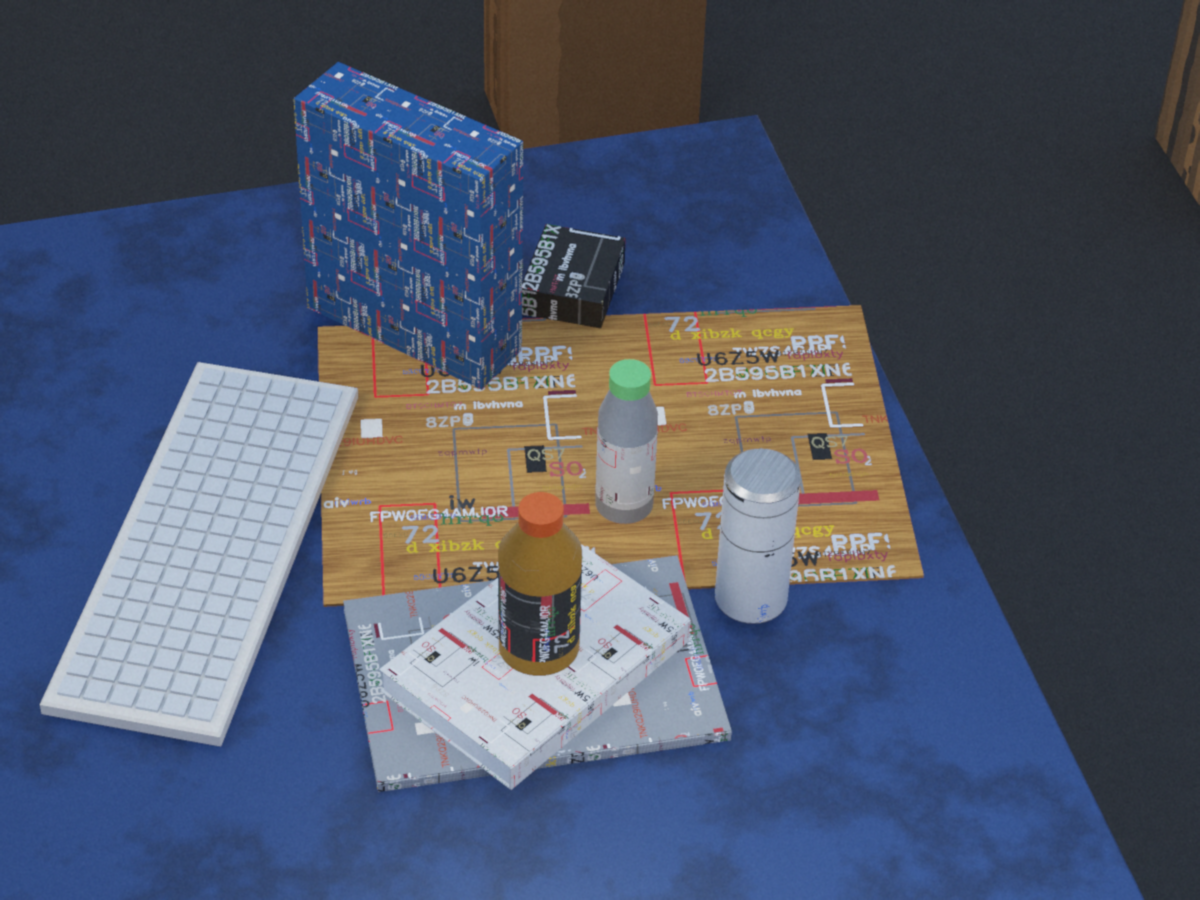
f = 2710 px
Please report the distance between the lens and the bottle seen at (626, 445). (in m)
1.98 meters

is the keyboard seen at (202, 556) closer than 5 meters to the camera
Yes

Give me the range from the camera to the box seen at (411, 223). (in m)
2.06 meters

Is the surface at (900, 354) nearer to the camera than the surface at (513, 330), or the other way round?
The surface at (513, 330)

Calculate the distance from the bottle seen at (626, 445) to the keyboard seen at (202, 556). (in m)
0.32 meters

